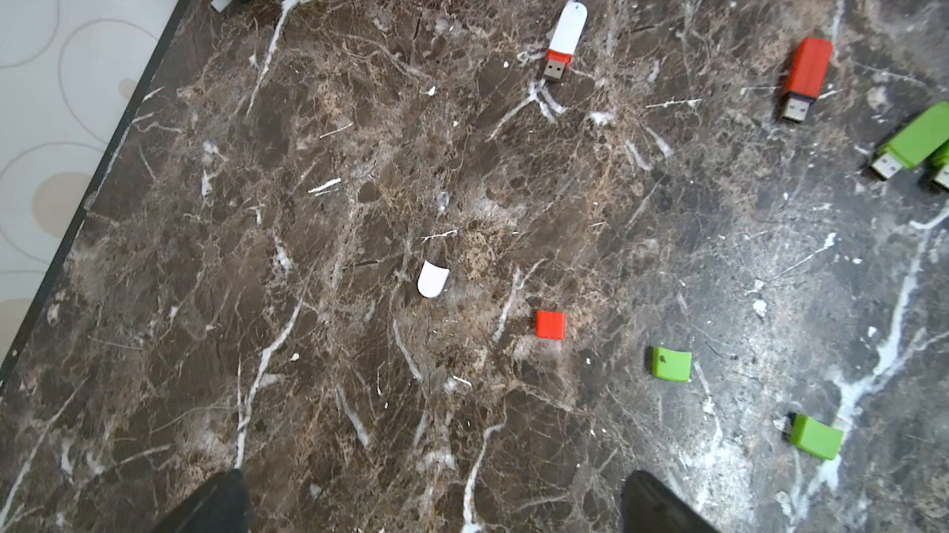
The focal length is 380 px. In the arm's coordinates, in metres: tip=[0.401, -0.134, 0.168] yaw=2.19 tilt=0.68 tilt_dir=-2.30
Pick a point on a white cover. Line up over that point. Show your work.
White cover: pixel (432, 280)
Going straight down, the gripper lands at: (475, 407)
Gap right in the image ~ -0.026 m
Gap up in the image ~ 0.077 m
Image right, in the arm's axes = (cos(yaw), sin(yaw)) = (cos(2.19), sin(2.19)) = (-0.580, 0.814)
Image up, in the arm's axes = (-sin(yaw), cos(yaw)) = (-0.814, -0.580)
Move = gap right * image right + gap up * image up = -0.026 * (-0.580, 0.814) + 0.077 * (-0.814, -0.580) = (-0.048, -0.066) m
Target = tip + move = (0.401, -0.134) + (-0.048, -0.066) = (0.353, -0.200) m
Length of the move = sqrt((-0.048)**2 + (-0.066)**2) = 0.082 m
Already lined up (within 0.02 m)? 0.082 >= 0.02, so no
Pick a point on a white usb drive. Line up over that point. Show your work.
White usb drive: pixel (564, 41)
Going straight down, the gripper lands at: (475, 407)
Gap right in the image ~ 0.069 m
Gap up in the image ~ 0.232 m
Image right, in the arm's axes = (cos(yaw), sin(yaw)) = (cos(2.19), sin(2.19)) = (-0.580, 0.814)
Image up, in the arm's axes = (-sin(yaw), cos(yaw)) = (-0.814, -0.580)
Move = gap right * image right + gap up * image up = 0.069 * (-0.580, 0.814) + 0.232 * (-0.814, -0.580) = (-0.229, -0.078) m
Target = tip + move = (0.401, -0.134) + (-0.229, -0.078) = (0.172, -0.212) m
Length of the move = sqrt((-0.229)**2 + (-0.078)**2) = 0.242 m
Already lined up (within 0.02 m)? 0.242 >= 0.02, so no
